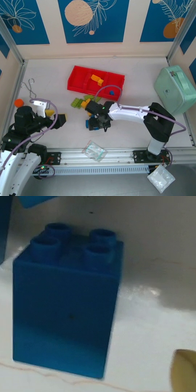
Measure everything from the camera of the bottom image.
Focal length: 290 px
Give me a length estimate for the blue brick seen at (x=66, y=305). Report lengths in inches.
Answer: I'd say 2.0 in.
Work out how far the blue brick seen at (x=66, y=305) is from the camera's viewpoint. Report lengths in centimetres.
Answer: Approximately 8.6 cm.
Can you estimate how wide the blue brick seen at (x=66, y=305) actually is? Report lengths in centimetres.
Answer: Best guess: 3.1 cm.
